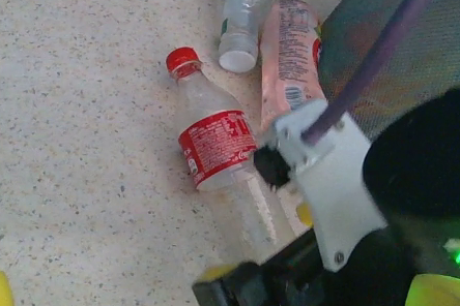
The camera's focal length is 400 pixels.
If the robot finishes with the red cap at x=182, y=59 and moves on to the pink-label bottle at x=290, y=55, is its sideways motion in the image to the left or right?
Answer: Right.
Suppose a gust pushed the pink-label bottle at x=290, y=55 rightward in the camera's view. Would that bring it nearer to the red cap at x=182, y=59 side to side?
Answer: No.
